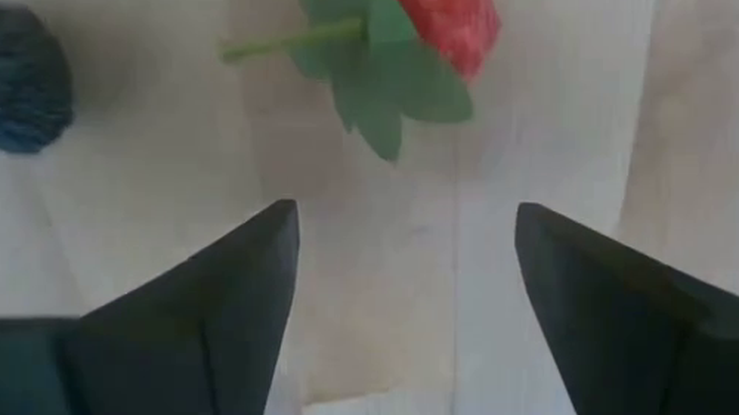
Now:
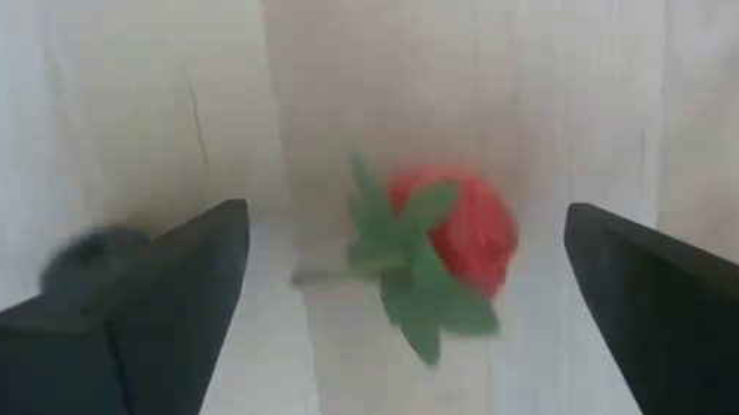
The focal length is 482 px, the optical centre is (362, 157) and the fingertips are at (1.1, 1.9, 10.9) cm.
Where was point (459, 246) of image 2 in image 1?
[428, 5]
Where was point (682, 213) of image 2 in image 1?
[680, 24]
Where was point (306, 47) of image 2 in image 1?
out of view
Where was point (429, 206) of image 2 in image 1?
out of view
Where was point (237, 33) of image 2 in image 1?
out of view
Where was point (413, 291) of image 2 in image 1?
[370, 67]
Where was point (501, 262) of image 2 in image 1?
[479, 36]
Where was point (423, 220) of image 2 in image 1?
out of view
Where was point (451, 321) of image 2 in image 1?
[416, 106]
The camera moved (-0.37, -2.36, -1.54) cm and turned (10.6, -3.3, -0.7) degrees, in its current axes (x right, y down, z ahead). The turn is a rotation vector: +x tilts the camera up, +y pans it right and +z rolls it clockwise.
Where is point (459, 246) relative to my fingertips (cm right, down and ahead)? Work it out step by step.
Match in image 1: (428, 5)
Lens distortion: small
With the camera's turn undone = (428, 5) rotated by (-10.6, 3.3, 0.7) degrees = (455, 99)
Parallax in y = 99 − 246 = -147 px
Pixels from centre = 99 − 157 = -58 px
Depth = (focal length × move down − pixels from centre × move ahead) / parallax = (482 × (-2.36) − (-58) × (-1.54)) / (-147) = (-1137.52 − 89.32) / (-147) = -1226.84 / (-147) = 8.3 cm
Right of the camera = (x − centre x) × depth / focal length = (459 − 362) × 8.3 / 482 = 1.7 cm
Down from the camera = (y − centre y) × depth / focal length = (246 − 157) × 8.3 / 482 = 1.5 cm
From the fingertips = (right, down, depth) − fingertips = (1.7, 1.5, 8.3) − (1.1, 1.9, 10.9) = (0.6, -0.4, -2.6) cm
Between the fingers? maybe
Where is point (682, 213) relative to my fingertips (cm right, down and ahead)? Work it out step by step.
Match in image 1: (680, 24)
Lens distortion: small
With the camera's turn undone = (680, 24) rotated by (-10.6, 3.3, 0.7) degrees = (711, 117)
Parallax in y = 117 − 213 = -96 px
Pixels from centre = 117 − 157 = -40 px
Depth = (focal length × move down − pixels from centre × move ahead) / parallax = (482 × (-2.36) − (-40) × (-1.54)) / (-96) = (-1137.52 − 61.6) / (-96) = -1199.12 / (-96) = 12.5 cm
Right of the camera = (x − centre x) × depth / focal length = (682 − 362) × 12.5 / 482 = 8.3 cm
Down from the camera = (y − centre y) × depth / focal length = (213 − 157) × 12.5 / 482 = 1.5 cm
From the fingertips = (right, down, depth) − fingertips = (8.3, 1.5, 12.5) − (1.1, 1.9, 10.9) = (7.2, -0.4, 1.6) cm
Between the fingers? no
